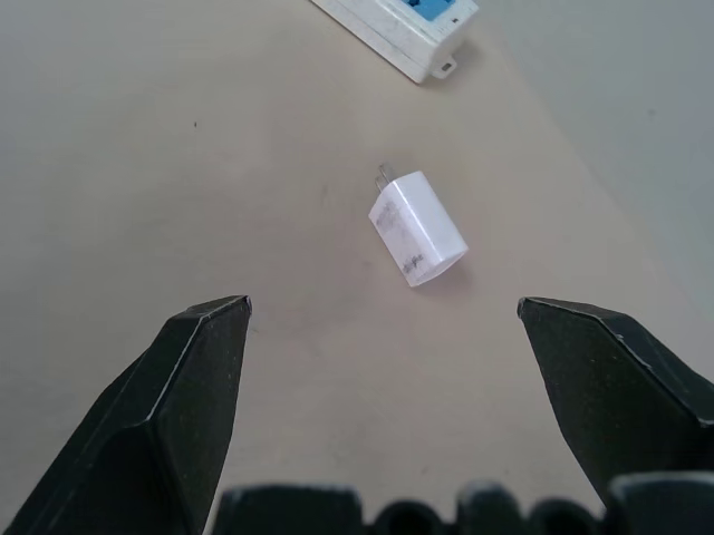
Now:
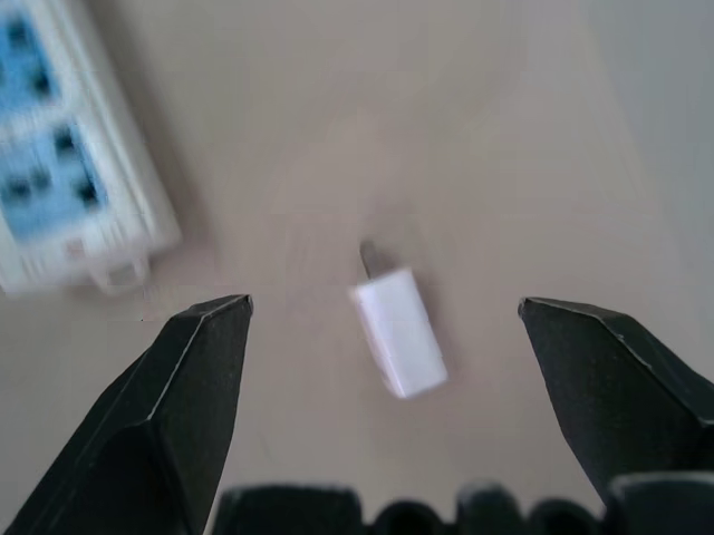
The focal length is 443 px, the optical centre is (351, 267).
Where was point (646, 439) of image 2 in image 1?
on the gripper
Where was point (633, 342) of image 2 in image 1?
on the gripper
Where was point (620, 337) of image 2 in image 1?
on the gripper
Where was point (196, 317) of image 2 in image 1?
on the gripper
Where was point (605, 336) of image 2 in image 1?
on the gripper
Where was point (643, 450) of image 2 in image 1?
on the gripper
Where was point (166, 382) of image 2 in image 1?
on the gripper
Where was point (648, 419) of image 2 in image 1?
on the gripper
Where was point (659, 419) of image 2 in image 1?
on the gripper
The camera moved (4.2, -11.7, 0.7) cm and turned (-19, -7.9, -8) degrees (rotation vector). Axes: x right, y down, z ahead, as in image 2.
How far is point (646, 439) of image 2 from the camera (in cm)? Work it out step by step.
Match in image 1: it moves with the camera, so can't triangulate
Depth: about 6.5 cm
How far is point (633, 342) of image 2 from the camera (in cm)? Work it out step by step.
Match in image 1: it moves with the camera, so can't triangulate
Depth: about 7.0 cm
